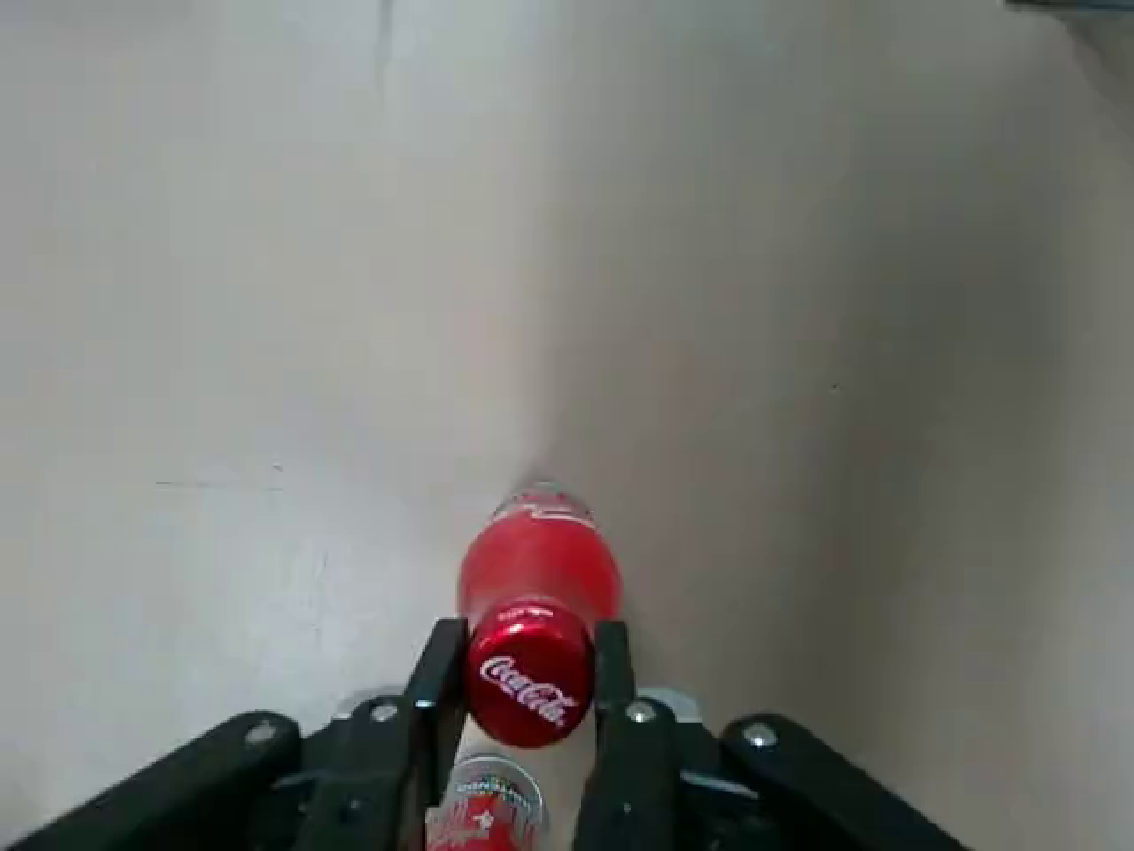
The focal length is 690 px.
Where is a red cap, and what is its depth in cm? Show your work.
Pixel: (528, 672)
Edges: (529, 601), (529, 747)
Apparent size = 747 - 601 = 146 px
True size ≈ 3.0 cm
Depth = focal length · true size / apparent size = 690 · 3.0 / 146 = 14.2 cm
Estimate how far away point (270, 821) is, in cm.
9.7
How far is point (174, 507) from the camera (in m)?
0.323
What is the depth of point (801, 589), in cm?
32.6
